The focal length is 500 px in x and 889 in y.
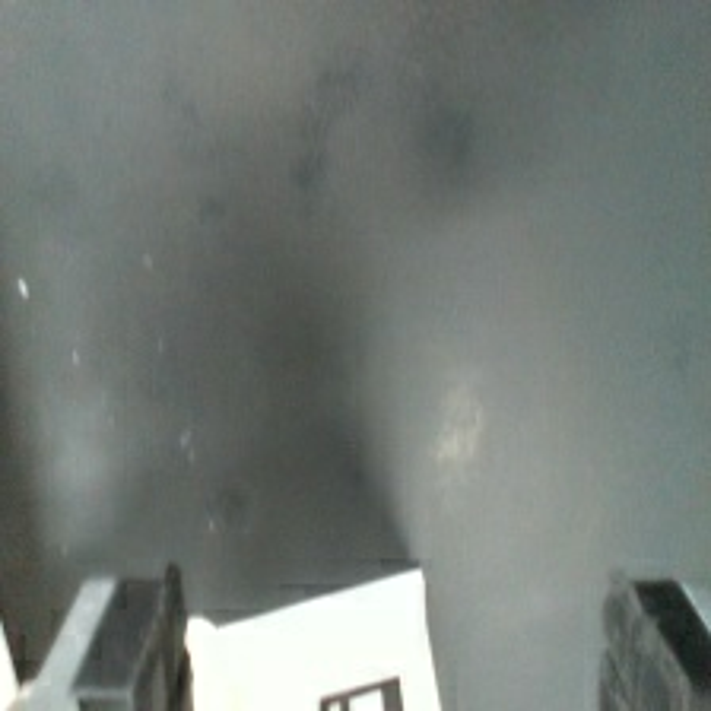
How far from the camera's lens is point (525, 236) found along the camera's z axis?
12.4cm

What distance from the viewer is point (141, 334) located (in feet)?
0.40

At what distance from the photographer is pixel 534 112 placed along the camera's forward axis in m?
0.12

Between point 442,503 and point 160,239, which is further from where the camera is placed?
point 442,503

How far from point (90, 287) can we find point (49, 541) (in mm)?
42

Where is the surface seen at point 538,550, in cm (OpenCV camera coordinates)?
(5.1, 3.2, 14.3)

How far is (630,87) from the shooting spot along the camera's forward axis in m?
0.12

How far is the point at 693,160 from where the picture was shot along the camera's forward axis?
123mm

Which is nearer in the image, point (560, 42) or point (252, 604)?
point (560, 42)

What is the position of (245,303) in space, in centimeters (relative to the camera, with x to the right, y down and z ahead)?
(-2.8, -0.6, 12.2)

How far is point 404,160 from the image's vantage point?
118 millimetres

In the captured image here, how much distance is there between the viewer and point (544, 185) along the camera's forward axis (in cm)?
12.2

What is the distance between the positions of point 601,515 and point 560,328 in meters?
0.04

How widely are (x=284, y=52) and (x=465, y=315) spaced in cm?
5.6

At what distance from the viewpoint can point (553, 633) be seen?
5.89 inches

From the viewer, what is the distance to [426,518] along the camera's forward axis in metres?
0.14

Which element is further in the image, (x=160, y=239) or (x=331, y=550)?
(x=331, y=550)

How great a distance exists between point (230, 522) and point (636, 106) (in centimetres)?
11.7

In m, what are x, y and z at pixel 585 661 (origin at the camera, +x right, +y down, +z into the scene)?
(0.068, 0.053, 0.153)

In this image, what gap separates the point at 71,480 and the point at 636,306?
147 millimetres

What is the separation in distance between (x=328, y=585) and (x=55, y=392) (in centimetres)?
7.4
